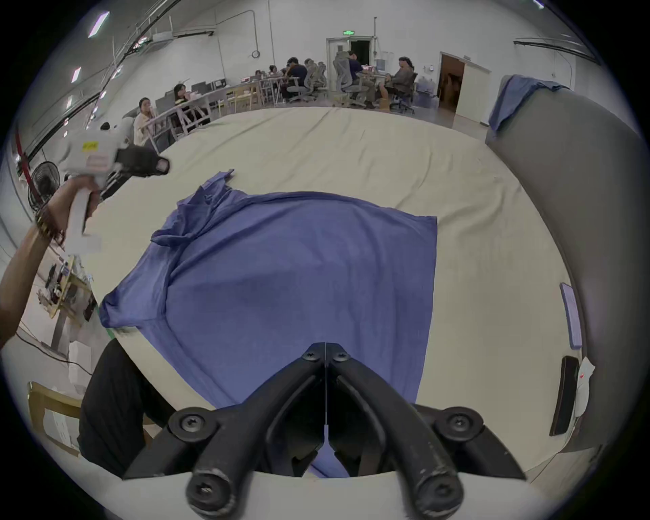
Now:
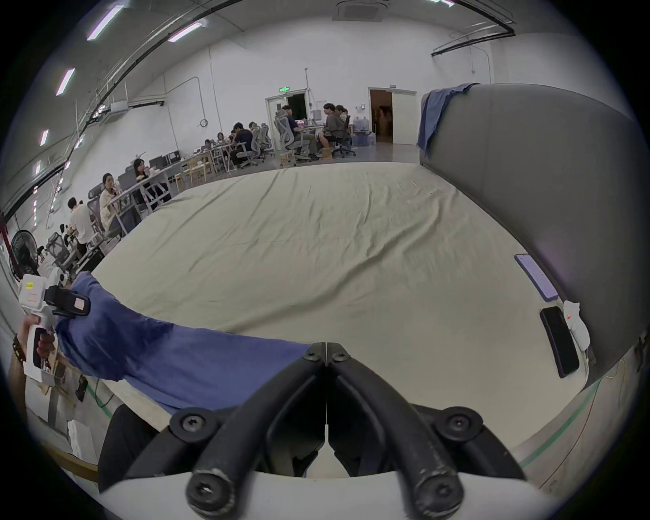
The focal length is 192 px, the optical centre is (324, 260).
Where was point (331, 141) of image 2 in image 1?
[391, 93]
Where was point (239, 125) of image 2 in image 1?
[294, 60]
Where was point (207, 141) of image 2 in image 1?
[258, 72]
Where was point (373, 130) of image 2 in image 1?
[437, 94]
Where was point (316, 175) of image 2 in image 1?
[373, 121]
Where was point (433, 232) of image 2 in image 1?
[492, 221]
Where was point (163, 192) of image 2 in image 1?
[202, 116]
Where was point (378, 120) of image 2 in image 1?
[445, 87]
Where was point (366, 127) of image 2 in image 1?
[431, 89]
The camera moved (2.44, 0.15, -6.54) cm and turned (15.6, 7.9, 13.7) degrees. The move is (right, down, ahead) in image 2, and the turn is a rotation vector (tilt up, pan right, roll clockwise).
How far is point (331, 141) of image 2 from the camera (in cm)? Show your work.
In image 1: (391, 93)
Lens distortion: too large to triangulate
Estimated depth ≈ 378.5 cm
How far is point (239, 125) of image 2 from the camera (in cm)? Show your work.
In image 1: (294, 60)
Lens distortion: too large to triangulate
Estimated depth ≈ 378.2 cm
